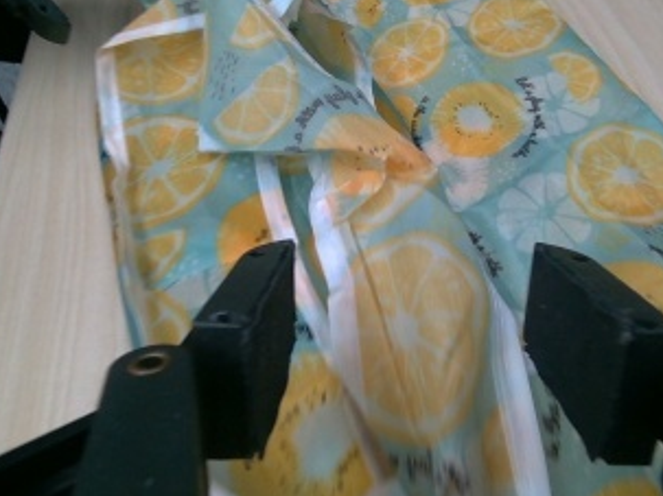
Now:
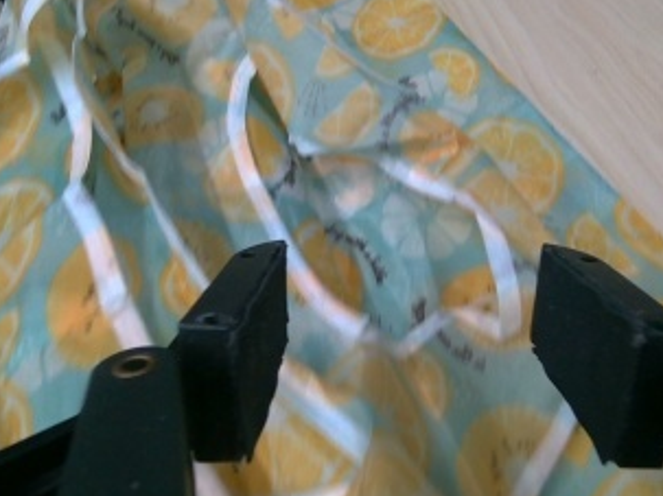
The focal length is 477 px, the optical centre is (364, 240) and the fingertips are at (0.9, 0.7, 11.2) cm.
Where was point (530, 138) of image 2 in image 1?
[653, 147]
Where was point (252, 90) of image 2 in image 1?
[375, 78]
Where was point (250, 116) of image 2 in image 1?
[373, 103]
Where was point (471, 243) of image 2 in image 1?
[591, 242]
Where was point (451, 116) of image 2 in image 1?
[572, 118]
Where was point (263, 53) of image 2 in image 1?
[381, 43]
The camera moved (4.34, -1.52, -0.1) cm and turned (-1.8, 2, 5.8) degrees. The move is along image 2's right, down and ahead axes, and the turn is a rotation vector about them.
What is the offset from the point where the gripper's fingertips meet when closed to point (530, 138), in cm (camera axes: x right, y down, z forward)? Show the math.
In image 1: (653, 147)
Lens distortion: small
Without the rotation = (653, 147) rotated by (1.8, -2, -5.8) degrees = (621, 106)
Shift in x = 621 - 530 = 91 px
Pixels from centre = 621 - 364 = 257 px
Depth = (focal length × move right - pixels from centre × move ahead) / shift = (477 × 4.34 - 257 × (-0.1)) / 91 = (2070.18 - (-25.7)) / 91 = 2095.88 / 91 = 23.0 cm
Right of the camera = (x - centre x) × depth / focal length = (530 - 364) × 23.0 / 477 = 8.0 cm
Down from the camera = (y - centre y) × depth / focal length = (138 - 240) × 23.0 / 477 = -4.9 cm
Offset = (right, down, depth) - fingertips = (8.0, -4.9, 23.0) - (0.9, 0.7, 11.2) = (7.1, -5.6, 11.8) cm
Between the fingers? no
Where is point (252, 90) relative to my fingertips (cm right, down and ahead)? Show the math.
In image 1: (375, 78)
Lens distortion: small
Without the rotation = (375, 78) rotated by (1.8, -2, -5.8) degrees = (341, 62)
Shift in x = 341 - 252 = 89 px
Pixels from centre = 341 - 364 = -23 px
Depth = (focal length × move right - pixels from centre × move ahead) / shift = (477 × 4.34 - (-23) × (-0.1)) / 89 = (2070.18 - 2.3) / 89 = 2067.88 / 89 = 23.2 cm
Right of the camera = (x - centre x) × depth / focal length = (252 - 364) × 23.2 / 477 = -5.4 cm
Down from the camera = (y - centre y) × depth / focal length = (90 - 240) × 23.2 / 477 = -7.3 cm
Offset = (right, down, depth) - fingertips = (-5.4, -7.3, 23.2) - (0.9, 0.7, 11.2) = (-6.3, -8.0, 12.0) cm
Between the fingers? no
